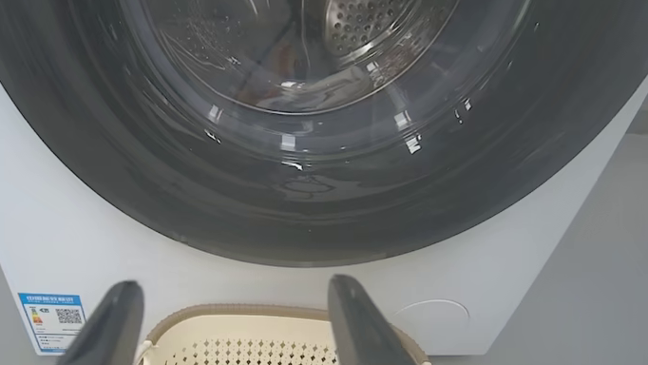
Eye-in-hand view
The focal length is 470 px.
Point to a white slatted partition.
white slatted partition not visible
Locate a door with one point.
(67, 113)
